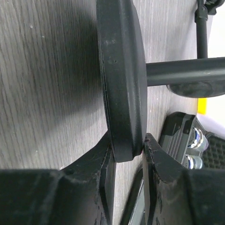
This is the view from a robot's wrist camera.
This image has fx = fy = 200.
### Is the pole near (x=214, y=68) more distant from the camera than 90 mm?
Yes.

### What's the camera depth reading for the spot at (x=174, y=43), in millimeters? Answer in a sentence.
Looking through the camera, the spot at (x=174, y=43) is about 316 mm away.

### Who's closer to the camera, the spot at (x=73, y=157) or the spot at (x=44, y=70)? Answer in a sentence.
Between the spot at (x=44, y=70) and the spot at (x=73, y=157), the nearer to the camera turns out to be the spot at (x=44, y=70).

